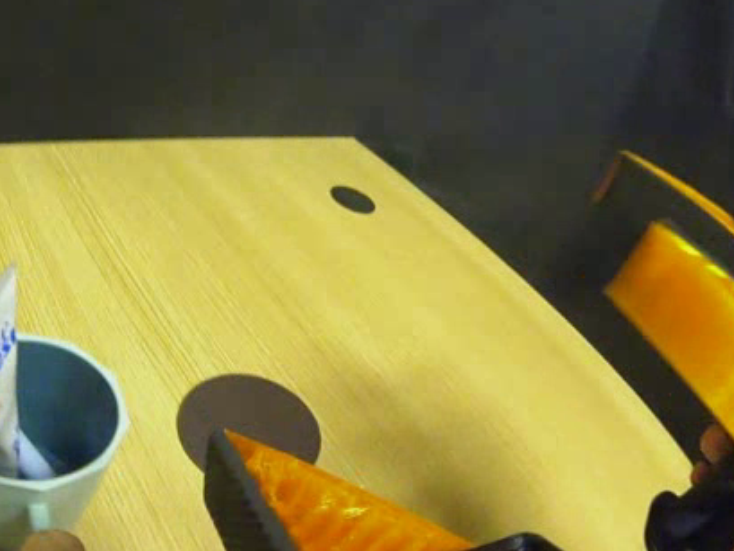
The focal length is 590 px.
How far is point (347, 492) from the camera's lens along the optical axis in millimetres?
126

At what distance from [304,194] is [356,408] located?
269mm

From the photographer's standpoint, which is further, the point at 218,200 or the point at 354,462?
the point at 218,200

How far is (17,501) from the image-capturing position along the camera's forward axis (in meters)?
0.157

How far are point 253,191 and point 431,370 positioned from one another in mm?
249

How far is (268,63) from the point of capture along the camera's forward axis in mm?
528

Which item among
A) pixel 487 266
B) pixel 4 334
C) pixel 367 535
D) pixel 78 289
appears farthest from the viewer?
pixel 487 266

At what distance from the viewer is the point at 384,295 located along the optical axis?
0.505 m

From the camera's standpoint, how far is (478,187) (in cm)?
93.9

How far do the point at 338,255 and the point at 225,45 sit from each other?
0.242m

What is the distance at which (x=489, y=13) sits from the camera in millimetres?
697

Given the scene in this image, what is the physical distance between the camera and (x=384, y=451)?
14.73 inches

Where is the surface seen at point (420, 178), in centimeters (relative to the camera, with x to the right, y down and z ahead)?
(8.7, -15.7, 85.7)

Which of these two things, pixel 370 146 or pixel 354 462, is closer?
pixel 354 462

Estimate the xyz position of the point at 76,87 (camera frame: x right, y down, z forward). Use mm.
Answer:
(-238, -185, 412)

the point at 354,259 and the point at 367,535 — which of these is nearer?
the point at 367,535

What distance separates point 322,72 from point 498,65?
34.4 centimetres

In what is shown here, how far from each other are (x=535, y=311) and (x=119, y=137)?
1.604ft

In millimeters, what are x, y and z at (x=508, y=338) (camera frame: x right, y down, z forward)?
(147, 70, 556)

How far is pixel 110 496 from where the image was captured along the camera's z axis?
0.252 m

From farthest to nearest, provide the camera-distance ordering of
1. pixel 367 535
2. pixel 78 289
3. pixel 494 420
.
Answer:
pixel 494 420, pixel 78 289, pixel 367 535

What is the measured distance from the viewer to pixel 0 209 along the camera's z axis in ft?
1.178

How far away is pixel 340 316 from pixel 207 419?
163 mm
